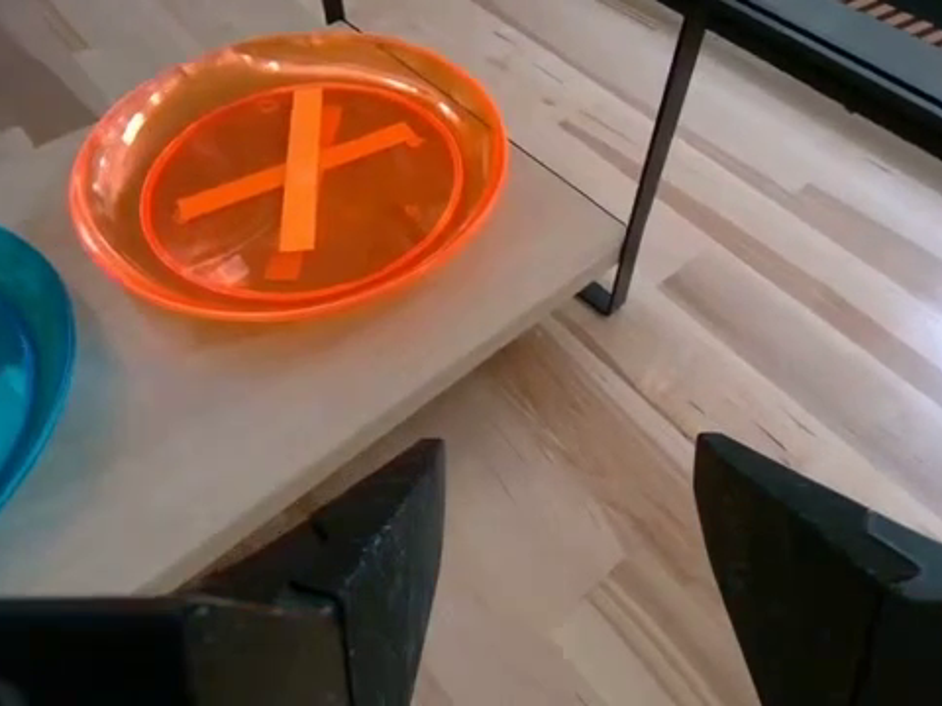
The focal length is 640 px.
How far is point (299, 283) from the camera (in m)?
0.217
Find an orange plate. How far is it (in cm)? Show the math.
Position in the image: (289, 173)
Endpoints: (85, 244), (494, 108)
Span in pixels = sqrt((494 - 85)^2 + (244 - 108)^2) = 431 px
Actual span: about 15.2 cm
Depth = focal length * actual span / span in pixels = 640 * 15.2 / 431 = 22.6 cm
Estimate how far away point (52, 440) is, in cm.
18.6
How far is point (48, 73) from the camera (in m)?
0.361
